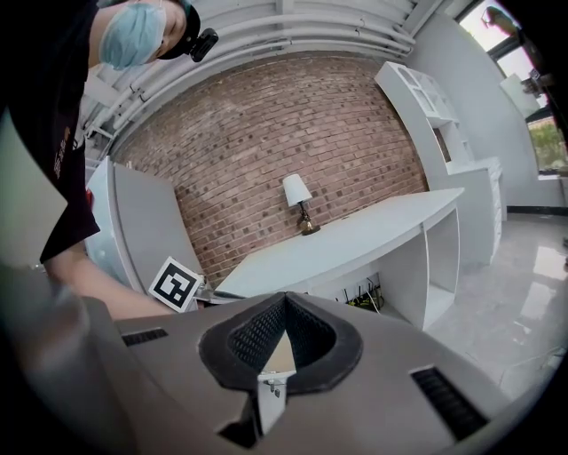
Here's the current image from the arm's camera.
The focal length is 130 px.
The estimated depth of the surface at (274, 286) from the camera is 37 centimetres.
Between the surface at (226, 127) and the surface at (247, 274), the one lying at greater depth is the surface at (226, 127).
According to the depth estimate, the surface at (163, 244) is 63 centimetres from the camera.
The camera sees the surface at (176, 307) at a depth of 15 centimetres.
